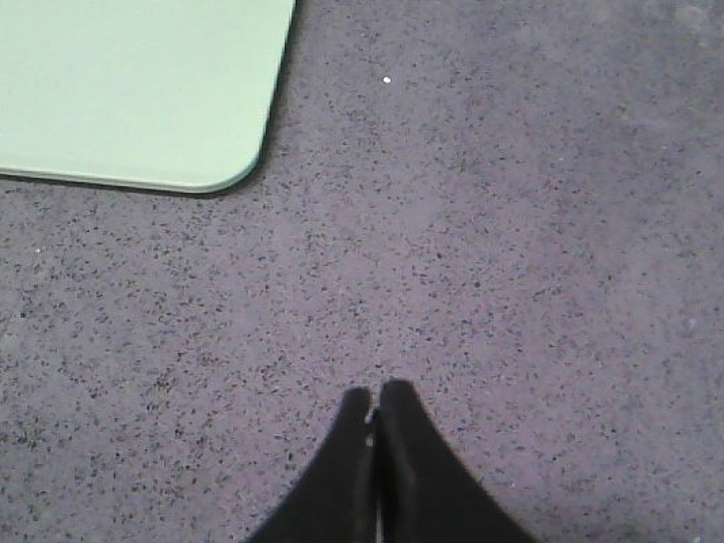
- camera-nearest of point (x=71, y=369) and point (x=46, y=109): point (x=71, y=369)
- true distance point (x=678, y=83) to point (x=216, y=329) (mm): 344
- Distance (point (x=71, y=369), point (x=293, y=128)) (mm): 188
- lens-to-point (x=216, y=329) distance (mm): 338
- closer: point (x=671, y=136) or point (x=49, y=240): point (x=49, y=240)
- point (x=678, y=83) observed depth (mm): 447
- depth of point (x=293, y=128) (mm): 413
